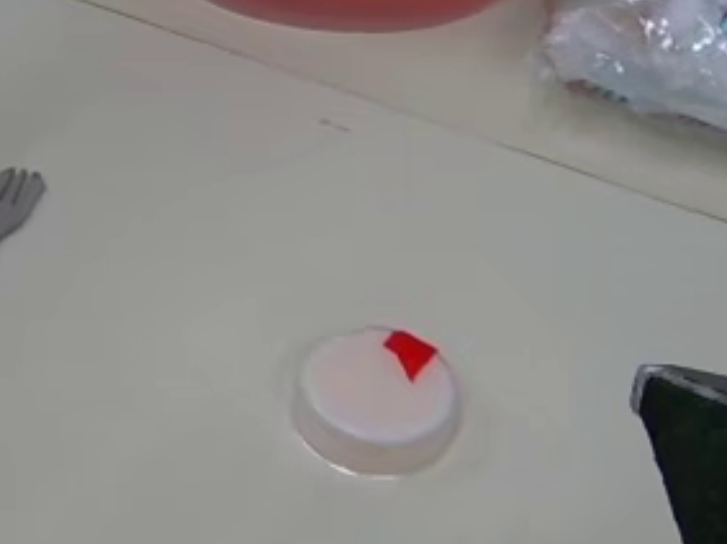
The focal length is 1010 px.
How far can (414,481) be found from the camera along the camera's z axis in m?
0.224

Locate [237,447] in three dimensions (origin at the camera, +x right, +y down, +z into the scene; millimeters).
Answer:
(-28, 40, 223)

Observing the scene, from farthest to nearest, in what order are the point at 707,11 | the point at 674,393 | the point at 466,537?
the point at 707,11
the point at 466,537
the point at 674,393

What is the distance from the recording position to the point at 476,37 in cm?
40.1

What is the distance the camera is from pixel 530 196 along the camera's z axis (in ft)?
1.055

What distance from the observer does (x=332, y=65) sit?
0.373 meters

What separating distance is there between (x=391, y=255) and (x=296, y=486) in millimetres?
89

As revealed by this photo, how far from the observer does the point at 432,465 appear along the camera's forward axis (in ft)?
0.750

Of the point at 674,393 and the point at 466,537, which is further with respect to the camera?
the point at 466,537

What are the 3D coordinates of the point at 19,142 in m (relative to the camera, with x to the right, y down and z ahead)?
(-0.108, -0.041, 0.307)

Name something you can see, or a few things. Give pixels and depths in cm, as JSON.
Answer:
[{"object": "white cap", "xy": [378, 399], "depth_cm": 23.1}]

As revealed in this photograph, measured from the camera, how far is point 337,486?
0.721 feet

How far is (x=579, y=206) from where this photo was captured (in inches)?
12.64

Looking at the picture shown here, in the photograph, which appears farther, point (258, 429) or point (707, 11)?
point (707, 11)

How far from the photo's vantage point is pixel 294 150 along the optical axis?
326mm

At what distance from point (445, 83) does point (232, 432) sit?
7.35 inches

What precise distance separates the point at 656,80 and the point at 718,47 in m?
0.019

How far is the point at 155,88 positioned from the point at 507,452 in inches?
7.25
